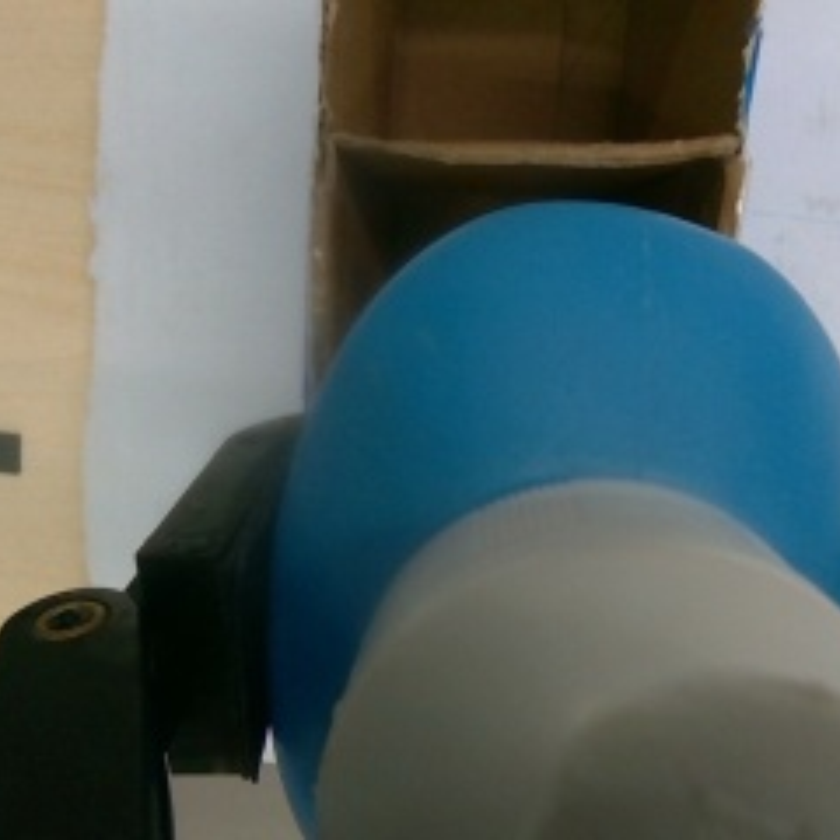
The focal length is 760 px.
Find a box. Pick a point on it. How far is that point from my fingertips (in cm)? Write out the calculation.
Where the fingertips would meet: pixel (510, 471), depth ≈ 11.4 cm
Box: pixel (502, 103), depth ≈ 32.5 cm
Forward = object depth - fingertip depth = 32.5 - 11.4 = 21.1 cm
Right of the fingertips ≈ 1.5 cm
Down from the fingertips ≈ -14.4 cm
Total distance = sqrt(forward^2 + right^2 + down^2) = sqrt(21.1^2 + 1.5^2 + (-14.4)^2) = 25.6 cm
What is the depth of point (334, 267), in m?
0.192
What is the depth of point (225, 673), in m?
0.073
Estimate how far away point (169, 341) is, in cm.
36.6
